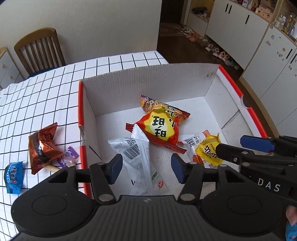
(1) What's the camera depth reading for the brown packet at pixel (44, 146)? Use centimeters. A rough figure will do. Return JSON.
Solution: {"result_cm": 19}
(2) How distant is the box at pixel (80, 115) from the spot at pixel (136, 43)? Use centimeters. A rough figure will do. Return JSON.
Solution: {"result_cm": 109}
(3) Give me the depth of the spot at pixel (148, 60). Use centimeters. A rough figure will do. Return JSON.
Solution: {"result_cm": 40}
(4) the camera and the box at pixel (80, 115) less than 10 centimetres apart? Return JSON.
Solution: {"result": false}
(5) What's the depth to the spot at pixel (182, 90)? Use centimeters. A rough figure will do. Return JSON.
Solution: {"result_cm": 29}
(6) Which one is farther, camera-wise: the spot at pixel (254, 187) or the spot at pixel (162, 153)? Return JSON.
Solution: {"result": "spot at pixel (162, 153)"}
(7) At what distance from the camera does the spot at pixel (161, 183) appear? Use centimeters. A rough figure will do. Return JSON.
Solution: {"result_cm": 21}
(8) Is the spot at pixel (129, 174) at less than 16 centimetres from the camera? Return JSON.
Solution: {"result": false}
